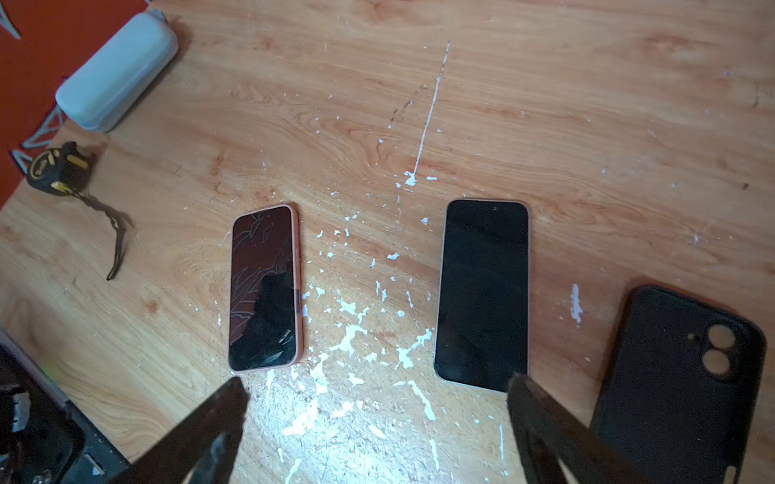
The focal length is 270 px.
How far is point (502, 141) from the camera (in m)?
0.270
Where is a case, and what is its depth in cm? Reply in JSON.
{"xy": [679, 376], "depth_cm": 19.0}
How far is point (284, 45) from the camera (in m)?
0.376
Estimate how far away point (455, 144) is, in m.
0.280
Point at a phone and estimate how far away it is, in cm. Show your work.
Pixel: (481, 293)
Edges: (440, 291), (528, 298)
Size in pixels = √((528 - 440)² + (298 - 291)²) = 88 px
True size ≈ 7.0 cm
Depth = focal length · true size / size in pixels = 270 · 7.0 / 88 = 21.5 cm
